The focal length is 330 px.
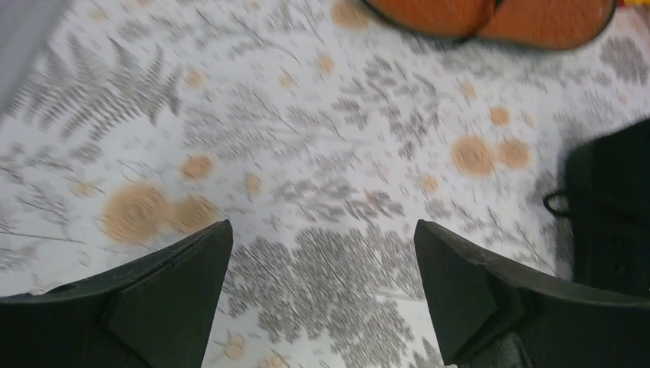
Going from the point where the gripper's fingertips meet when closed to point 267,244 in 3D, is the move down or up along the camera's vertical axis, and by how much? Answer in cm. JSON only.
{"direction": "down", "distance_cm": 2.4}

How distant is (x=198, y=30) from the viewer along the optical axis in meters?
0.30

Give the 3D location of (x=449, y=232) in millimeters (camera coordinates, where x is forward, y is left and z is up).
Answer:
(123, -46, -17)

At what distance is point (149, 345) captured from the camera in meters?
0.08

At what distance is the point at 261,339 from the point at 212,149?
0.15 meters

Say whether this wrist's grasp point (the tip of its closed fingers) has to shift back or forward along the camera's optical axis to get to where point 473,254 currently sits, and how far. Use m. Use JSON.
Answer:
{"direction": "back", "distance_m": 0.050}

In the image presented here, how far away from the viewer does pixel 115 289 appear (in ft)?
0.23

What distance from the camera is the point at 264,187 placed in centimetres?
25.9

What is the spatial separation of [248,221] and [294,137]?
3.10 inches

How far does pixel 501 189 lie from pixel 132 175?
0.990ft

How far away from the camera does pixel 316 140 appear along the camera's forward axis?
10.90 inches

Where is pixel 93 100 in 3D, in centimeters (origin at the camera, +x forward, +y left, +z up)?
(26.3, 18.9, 7.0)

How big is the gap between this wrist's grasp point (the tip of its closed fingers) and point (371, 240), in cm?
11.6

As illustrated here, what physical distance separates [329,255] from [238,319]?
0.254 ft

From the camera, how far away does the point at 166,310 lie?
9.1 centimetres

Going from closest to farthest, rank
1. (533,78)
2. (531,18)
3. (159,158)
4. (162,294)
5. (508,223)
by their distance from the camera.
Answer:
(162,294) < (159,158) < (508,223) < (531,18) < (533,78)

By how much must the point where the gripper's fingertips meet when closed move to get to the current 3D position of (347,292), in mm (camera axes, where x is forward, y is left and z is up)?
(93, -18, -58)

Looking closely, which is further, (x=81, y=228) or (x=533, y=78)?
(x=533, y=78)

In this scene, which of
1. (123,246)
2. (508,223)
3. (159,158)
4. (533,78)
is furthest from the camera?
(533,78)

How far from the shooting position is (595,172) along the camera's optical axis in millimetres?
265

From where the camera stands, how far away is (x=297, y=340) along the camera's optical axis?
8.98 inches

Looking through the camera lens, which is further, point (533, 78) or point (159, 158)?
point (533, 78)

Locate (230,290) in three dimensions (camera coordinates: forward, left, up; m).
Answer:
(0.233, 0.068, -0.073)

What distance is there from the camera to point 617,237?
23.8 centimetres

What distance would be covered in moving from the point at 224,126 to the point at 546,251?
0.940ft

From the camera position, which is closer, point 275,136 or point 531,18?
point 275,136

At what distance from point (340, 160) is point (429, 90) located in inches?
4.48
